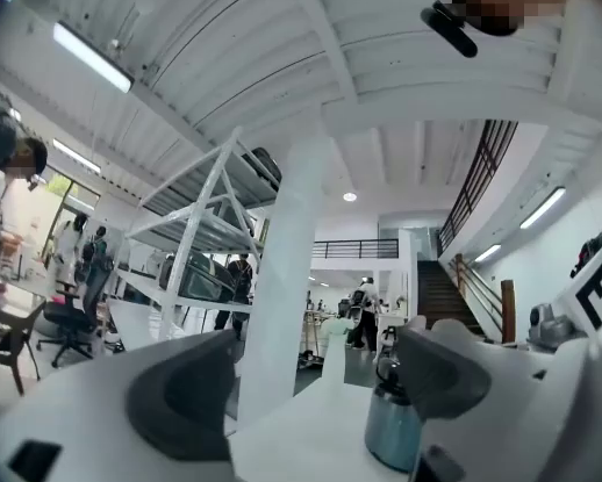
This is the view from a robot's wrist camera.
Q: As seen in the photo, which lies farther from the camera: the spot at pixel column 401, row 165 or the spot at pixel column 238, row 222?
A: spot at pixel column 401, row 165
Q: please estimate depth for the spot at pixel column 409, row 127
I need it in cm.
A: 421
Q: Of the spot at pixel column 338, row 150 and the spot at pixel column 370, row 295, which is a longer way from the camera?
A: spot at pixel column 338, row 150
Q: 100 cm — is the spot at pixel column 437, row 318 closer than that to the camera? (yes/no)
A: No
